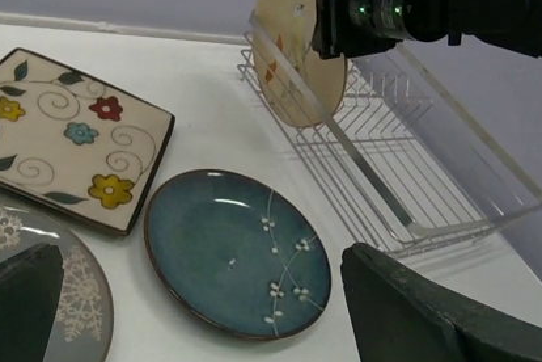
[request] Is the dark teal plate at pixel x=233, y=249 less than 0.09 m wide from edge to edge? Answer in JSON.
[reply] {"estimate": false}
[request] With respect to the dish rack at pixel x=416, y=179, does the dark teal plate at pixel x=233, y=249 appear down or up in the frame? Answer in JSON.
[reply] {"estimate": "down"}
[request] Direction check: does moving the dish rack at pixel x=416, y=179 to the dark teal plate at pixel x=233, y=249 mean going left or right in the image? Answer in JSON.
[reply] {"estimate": "left"}
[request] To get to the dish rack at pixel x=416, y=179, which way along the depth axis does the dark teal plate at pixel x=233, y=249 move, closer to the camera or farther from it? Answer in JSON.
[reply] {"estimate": "farther"}
